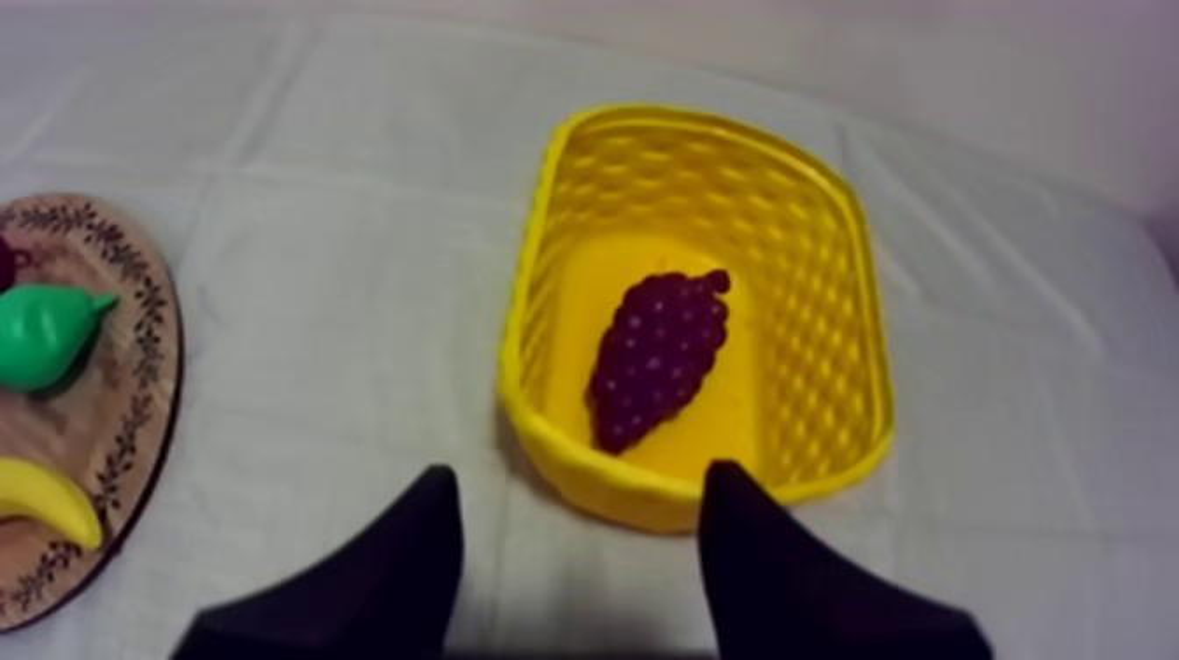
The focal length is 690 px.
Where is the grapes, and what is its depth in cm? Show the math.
Position in the image: (658, 357)
Endpoints: (606, 332), (702, 379)
Apparent size = sqrt((702 - 606)^2 + (379 - 332)^2) = 107 px
Real size: about 5.6 cm
Depth = focal length * real size / apparent size = 690 * 5.6 / 107 = 36.1 cm
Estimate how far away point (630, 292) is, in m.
0.371
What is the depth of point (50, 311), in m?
0.286
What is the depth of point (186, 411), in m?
0.327
